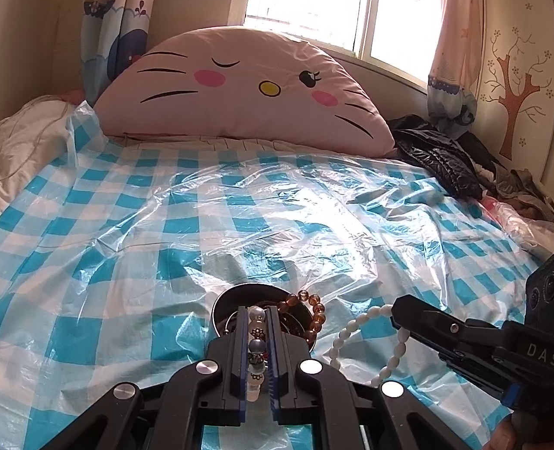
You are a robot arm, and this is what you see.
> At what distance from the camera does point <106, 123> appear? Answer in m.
0.656 m from the camera.
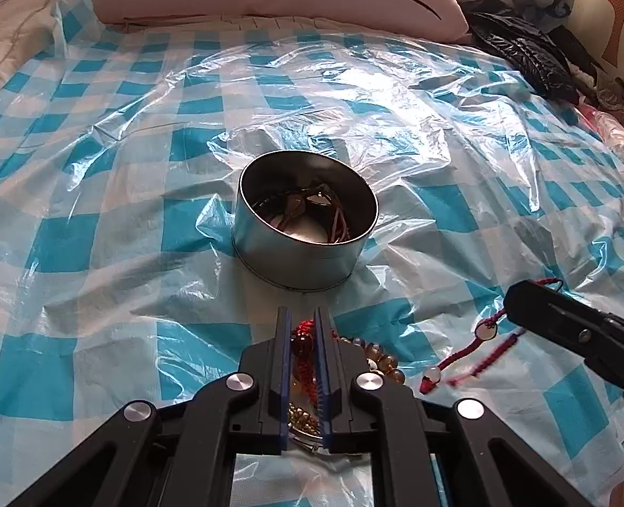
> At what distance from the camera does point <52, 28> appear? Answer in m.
0.343 m from the camera.
